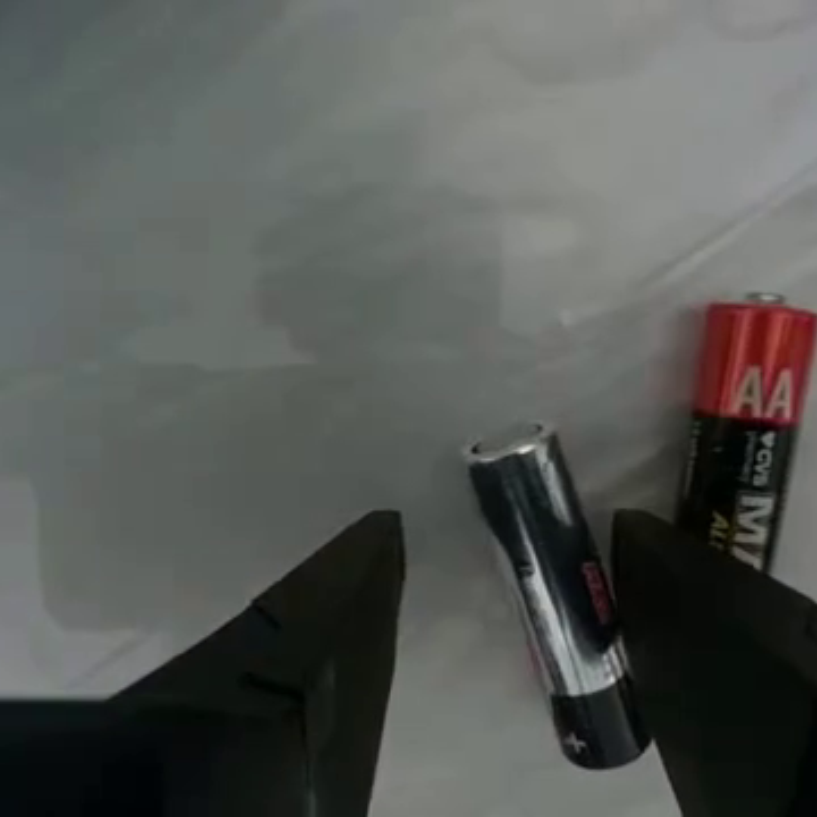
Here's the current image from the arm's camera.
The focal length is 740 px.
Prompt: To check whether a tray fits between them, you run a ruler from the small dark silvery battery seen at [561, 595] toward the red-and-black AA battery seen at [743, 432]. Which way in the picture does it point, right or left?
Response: right

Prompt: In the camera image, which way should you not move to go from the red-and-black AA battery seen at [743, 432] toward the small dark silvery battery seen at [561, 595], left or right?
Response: right

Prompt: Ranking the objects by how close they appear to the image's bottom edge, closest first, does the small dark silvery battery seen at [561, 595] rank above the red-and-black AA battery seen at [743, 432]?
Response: yes

